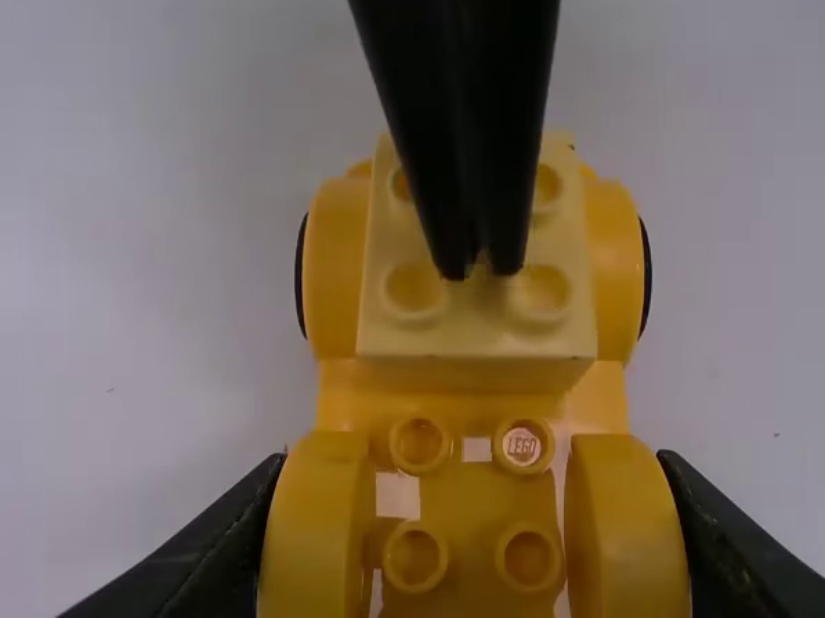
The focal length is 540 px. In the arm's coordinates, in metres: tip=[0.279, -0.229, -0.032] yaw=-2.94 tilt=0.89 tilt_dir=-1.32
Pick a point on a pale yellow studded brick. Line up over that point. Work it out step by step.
Pale yellow studded brick: at (477, 320)
Spot straight below the gripper: (456, 487)
Error right in the picture ~ 0.005 m
Error up in the picture ~ 0.019 m
Picture right, in the arm's axes = (cos(yaw), sin(yaw)) = (cos(-2.94), sin(-2.94)) = (-0.980, -0.200)
Picture up, in the arm's axes = (-sin(yaw), cos(yaw)) = (0.200, -0.980)
Move = error right * picture right + error up * picture up = 0.005 * (-0.980, -0.200) + 0.019 * (0.200, -0.980) = (-0.001, -0.020) m
Target = tip + move = (0.279, -0.229) + (-0.001, -0.020) = (0.278, -0.249) m
Distance to move = sqrt((-0.001)**2 + (-0.020)**2) = 0.02002 m
Lined up already (within 0.02 m)? 0.02002 >= 0.02, so no
